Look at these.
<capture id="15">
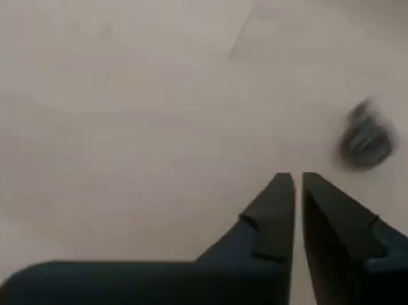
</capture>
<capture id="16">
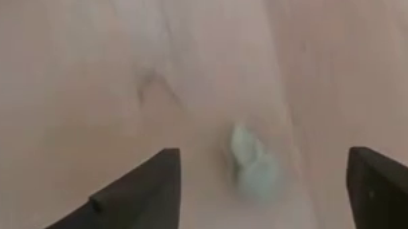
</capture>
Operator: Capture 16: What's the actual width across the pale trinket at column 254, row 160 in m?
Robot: 0.014 m.
